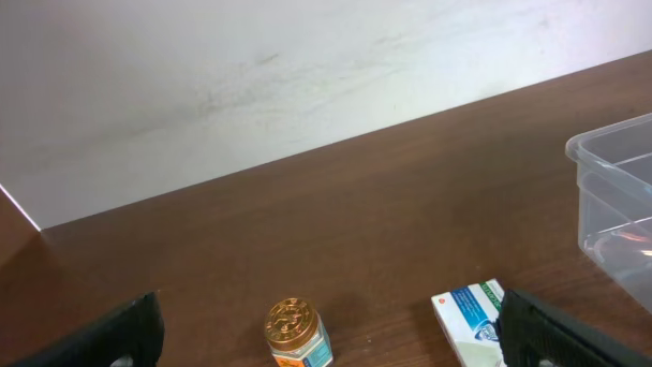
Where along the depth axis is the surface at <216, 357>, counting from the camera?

30.0 cm

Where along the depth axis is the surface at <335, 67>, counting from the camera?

56.7 cm

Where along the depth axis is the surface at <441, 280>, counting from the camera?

30.3 cm

